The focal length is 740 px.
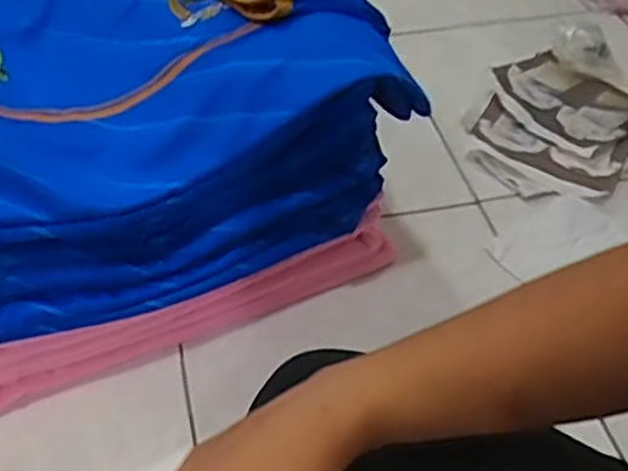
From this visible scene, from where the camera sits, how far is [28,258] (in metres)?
0.639

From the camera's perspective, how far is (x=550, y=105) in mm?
1150

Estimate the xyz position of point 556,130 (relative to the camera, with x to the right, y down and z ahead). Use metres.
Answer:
(0.342, -0.146, 1.094)

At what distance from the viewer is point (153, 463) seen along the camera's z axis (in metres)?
0.684

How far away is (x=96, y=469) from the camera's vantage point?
0.681 m

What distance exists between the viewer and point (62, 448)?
0.691 m

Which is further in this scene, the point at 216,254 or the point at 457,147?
the point at 457,147

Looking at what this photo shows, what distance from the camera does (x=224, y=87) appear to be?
2.318 ft

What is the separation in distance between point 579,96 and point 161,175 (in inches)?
29.62

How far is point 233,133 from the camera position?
2.281ft

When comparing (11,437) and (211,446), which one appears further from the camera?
(11,437)

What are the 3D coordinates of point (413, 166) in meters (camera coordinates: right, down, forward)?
(0.129, -0.090, 1.002)

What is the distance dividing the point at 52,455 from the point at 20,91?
1.144 feet

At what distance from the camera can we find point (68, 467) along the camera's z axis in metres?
0.680

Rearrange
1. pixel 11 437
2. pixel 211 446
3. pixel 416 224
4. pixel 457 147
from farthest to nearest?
1. pixel 457 147
2. pixel 416 224
3. pixel 11 437
4. pixel 211 446

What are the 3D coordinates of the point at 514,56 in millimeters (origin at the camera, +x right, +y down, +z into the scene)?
(321, -287, 1254)

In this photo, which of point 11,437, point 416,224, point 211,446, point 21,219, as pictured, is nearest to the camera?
point 211,446

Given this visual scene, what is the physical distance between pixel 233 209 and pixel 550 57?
2.398 ft

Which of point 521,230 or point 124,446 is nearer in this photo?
point 124,446

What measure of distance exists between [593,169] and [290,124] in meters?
0.524

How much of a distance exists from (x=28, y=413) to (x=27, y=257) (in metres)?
0.176

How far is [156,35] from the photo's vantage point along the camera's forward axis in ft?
2.436

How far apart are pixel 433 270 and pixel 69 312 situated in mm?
430
